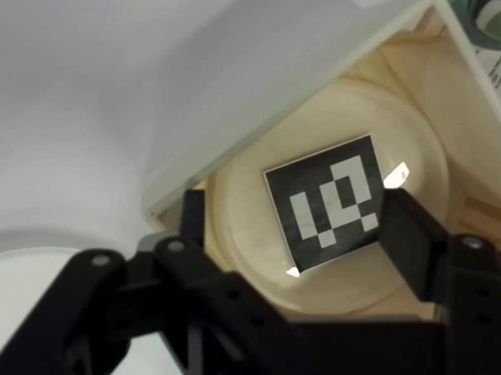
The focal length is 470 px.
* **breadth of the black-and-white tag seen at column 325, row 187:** 5.6 cm
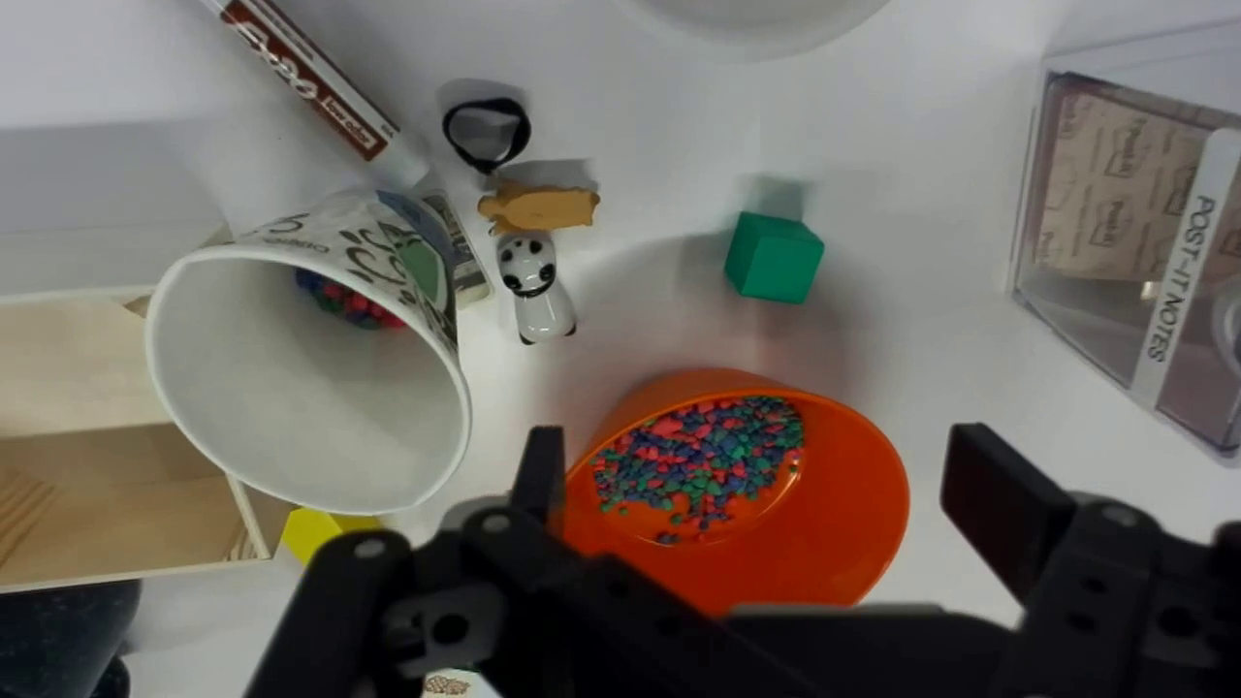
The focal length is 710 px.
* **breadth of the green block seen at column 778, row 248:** 3.9 cm
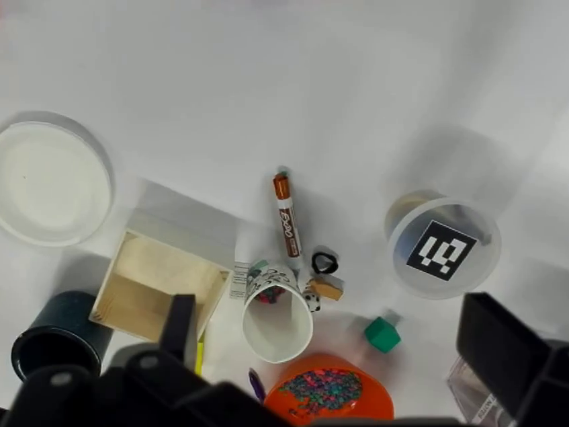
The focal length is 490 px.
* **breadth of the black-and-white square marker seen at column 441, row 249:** 5.6 cm
